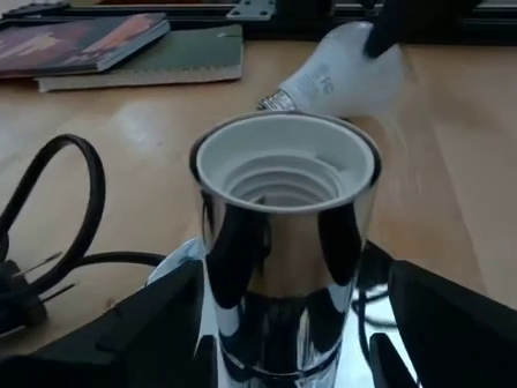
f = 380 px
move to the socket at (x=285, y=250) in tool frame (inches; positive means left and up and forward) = [0, 1, -1]
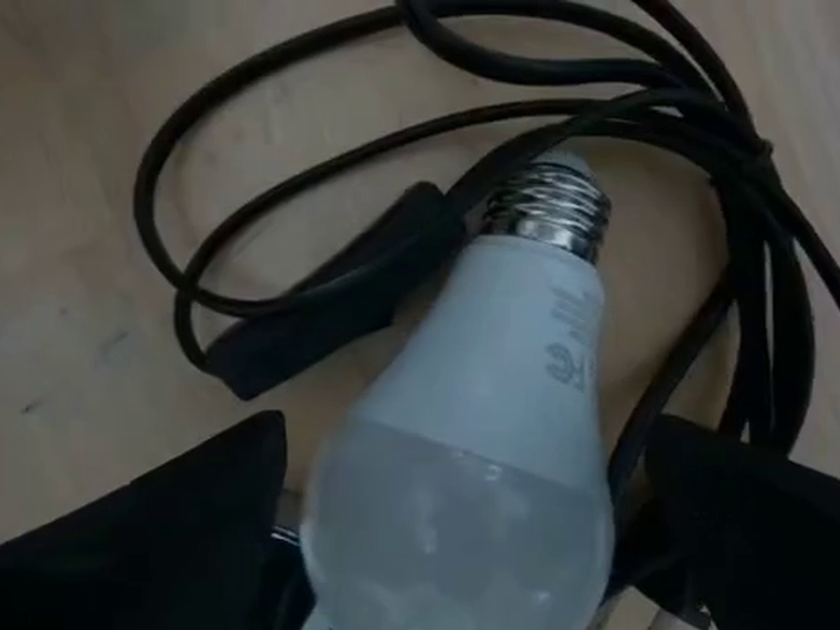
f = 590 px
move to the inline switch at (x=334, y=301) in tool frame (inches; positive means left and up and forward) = [1, 1, 1]
